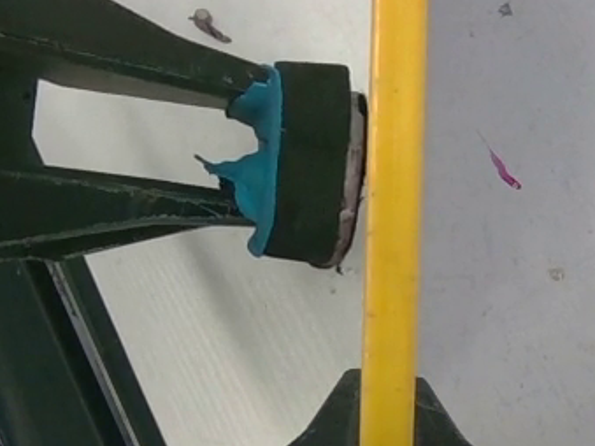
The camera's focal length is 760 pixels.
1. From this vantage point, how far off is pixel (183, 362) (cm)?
34.3 centimeters
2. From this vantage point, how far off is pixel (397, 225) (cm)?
7.9 centimeters
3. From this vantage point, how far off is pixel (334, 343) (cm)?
30.2 centimeters
